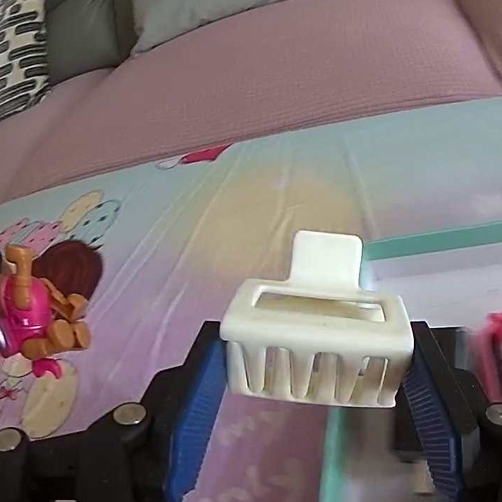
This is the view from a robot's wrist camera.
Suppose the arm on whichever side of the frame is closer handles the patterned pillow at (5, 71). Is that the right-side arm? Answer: no
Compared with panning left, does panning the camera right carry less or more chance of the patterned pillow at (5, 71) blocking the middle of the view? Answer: less
